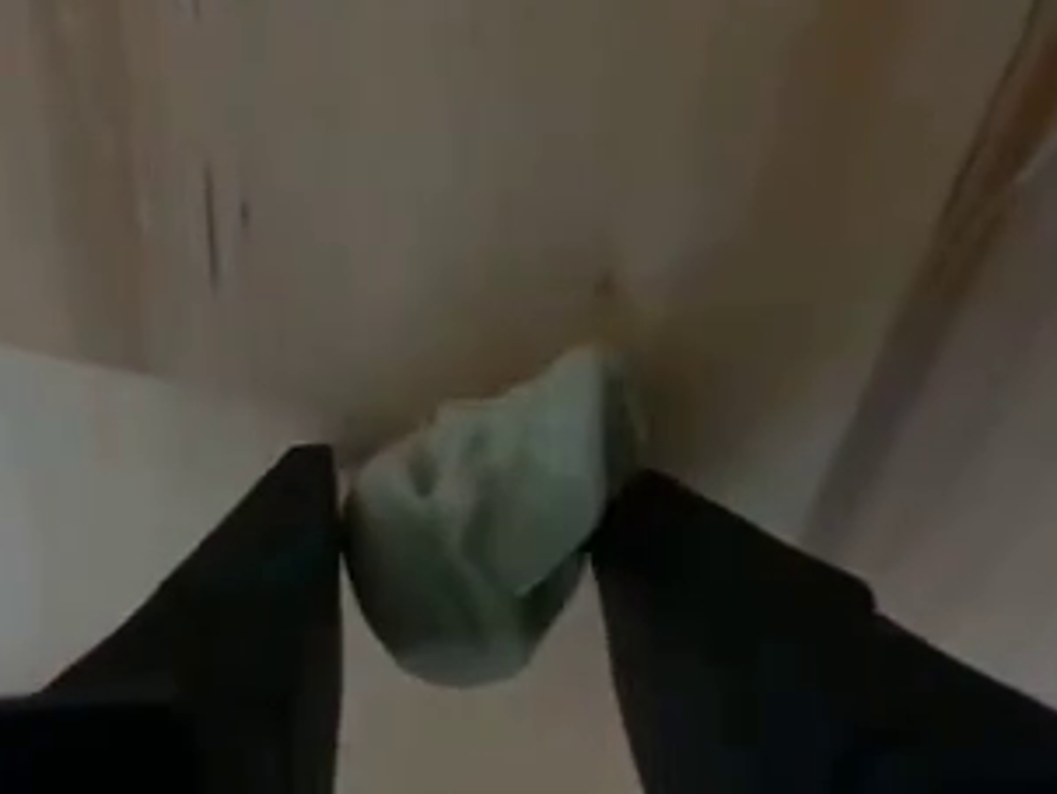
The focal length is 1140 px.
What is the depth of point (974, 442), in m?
0.091
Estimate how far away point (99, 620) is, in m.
0.129
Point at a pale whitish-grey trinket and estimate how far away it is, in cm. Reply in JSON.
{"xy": [491, 554], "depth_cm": 9.1}
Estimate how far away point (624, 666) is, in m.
0.098
